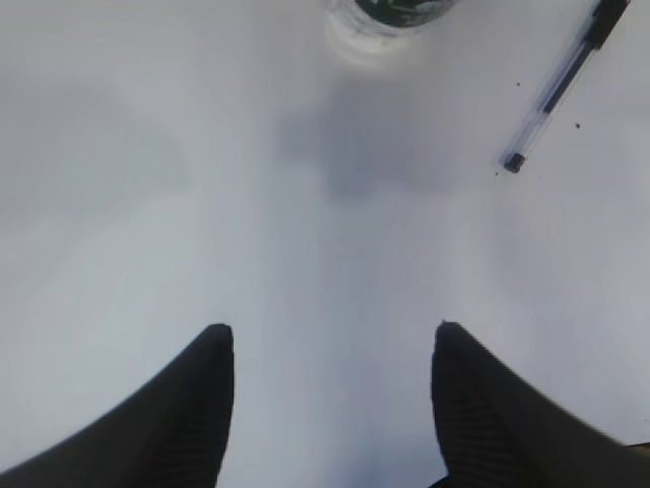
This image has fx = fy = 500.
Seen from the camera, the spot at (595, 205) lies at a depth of 12 in.
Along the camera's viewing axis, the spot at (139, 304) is 10 in out.
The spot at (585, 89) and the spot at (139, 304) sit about 11 in from each other.
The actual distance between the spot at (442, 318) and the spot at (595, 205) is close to 4 in.
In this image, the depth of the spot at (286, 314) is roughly 11 in.
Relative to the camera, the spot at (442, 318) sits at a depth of 11 in.
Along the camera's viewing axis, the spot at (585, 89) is 11 in out.
